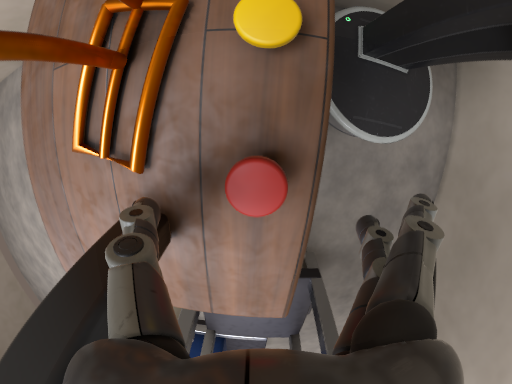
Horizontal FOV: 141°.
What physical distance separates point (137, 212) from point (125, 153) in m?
0.120

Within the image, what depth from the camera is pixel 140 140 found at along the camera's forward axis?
18.3 centimetres

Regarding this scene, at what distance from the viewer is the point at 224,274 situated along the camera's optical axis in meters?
0.268

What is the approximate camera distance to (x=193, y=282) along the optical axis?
0.277m

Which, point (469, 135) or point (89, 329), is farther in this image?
point (469, 135)

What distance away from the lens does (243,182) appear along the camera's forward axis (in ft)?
0.581

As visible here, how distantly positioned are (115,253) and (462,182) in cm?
154.5

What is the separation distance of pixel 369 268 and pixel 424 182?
140.7 cm

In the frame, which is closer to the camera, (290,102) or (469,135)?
(290,102)

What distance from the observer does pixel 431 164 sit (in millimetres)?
1002

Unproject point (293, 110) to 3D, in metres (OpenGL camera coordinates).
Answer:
(0.036, 0.078, -0.187)

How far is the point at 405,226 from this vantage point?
3.09 inches

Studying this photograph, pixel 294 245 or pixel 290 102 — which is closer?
pixel 290 102

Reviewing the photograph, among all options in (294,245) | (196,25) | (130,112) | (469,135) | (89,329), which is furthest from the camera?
(469,135)

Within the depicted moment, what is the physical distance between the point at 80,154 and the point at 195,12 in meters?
0.225

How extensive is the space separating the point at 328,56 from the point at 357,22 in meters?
0.719

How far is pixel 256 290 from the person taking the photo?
0.914 ft

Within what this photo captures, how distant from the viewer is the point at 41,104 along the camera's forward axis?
17.5cm

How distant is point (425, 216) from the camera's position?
0.092 meters

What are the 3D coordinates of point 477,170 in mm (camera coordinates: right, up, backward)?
(1282, 124, -708)

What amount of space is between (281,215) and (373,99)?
28.34 inches

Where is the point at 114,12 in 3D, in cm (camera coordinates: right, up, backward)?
(-16.1, 20.4, -13.3)

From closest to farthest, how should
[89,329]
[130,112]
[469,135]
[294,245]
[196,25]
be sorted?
[89,329]
[196,25]
[130,112]
[294,245]
[469,135]
